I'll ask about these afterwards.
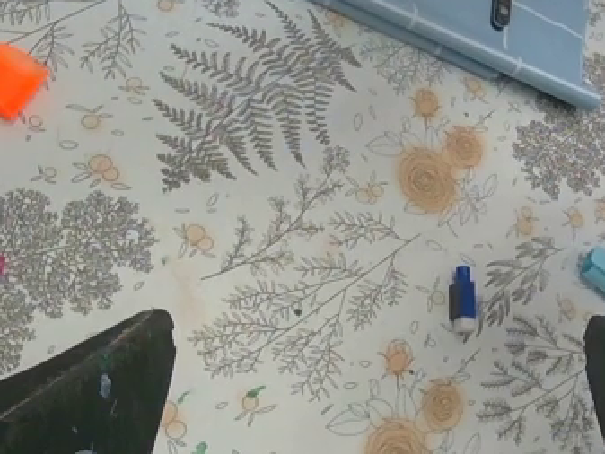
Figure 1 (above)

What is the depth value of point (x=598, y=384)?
Approx. 0.136 meters
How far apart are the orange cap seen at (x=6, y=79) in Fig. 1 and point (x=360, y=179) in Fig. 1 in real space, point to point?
Approx. 0.196 meters
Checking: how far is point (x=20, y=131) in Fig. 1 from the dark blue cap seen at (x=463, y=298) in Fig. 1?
Approx. 0.257 meters
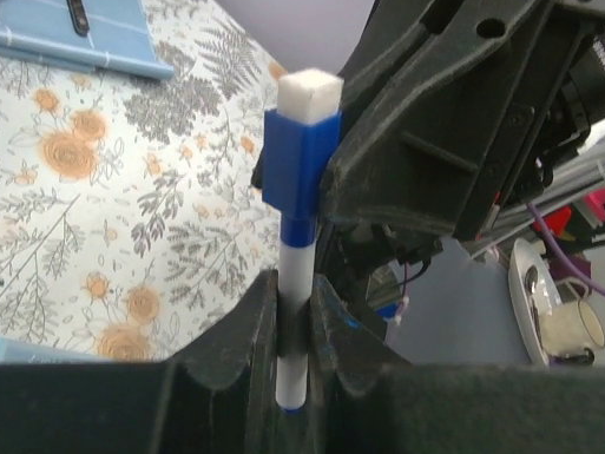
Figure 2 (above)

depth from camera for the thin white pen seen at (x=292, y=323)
Approx. 0.128 meters
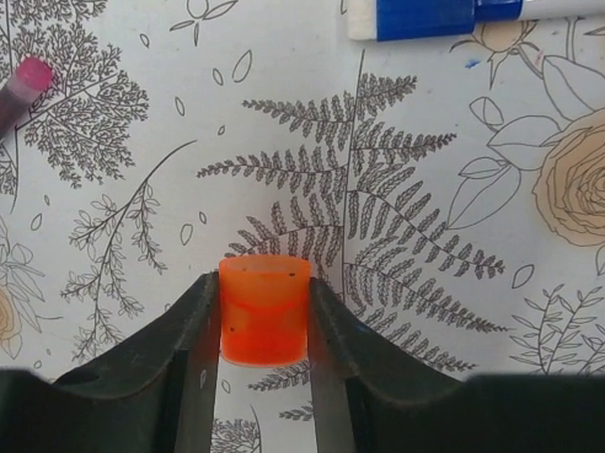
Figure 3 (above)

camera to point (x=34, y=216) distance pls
Approx. 0.171 meters
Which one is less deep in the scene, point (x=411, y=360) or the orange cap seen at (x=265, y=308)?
Point (x=411, y=360)
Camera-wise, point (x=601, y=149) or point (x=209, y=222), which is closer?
Point (x=601, y=149)
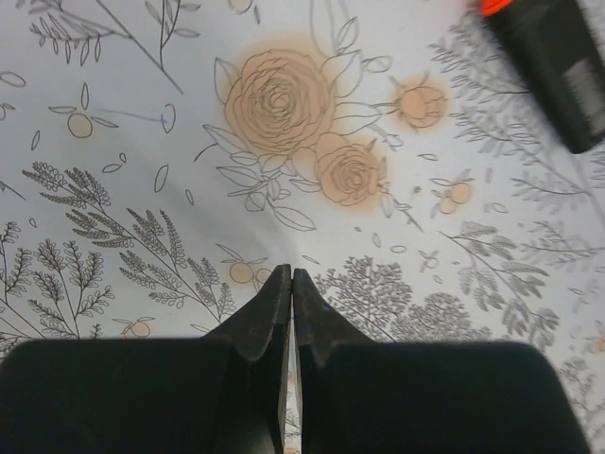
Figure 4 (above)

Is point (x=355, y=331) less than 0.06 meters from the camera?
No
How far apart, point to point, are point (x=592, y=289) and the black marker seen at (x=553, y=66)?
Approx. 0.129 meters
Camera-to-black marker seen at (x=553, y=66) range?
Approx. 0.132 meters
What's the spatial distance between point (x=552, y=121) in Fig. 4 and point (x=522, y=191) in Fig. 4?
Approx. 0.032 meters
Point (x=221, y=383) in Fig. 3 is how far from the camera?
Approx. 0.190 meters
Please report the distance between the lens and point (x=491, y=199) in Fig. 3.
Approx. 0.144 meters
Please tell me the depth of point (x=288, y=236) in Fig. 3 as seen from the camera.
Approx. 0.158 meters
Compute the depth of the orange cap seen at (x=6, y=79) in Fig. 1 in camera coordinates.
Approx. 0.363 meters
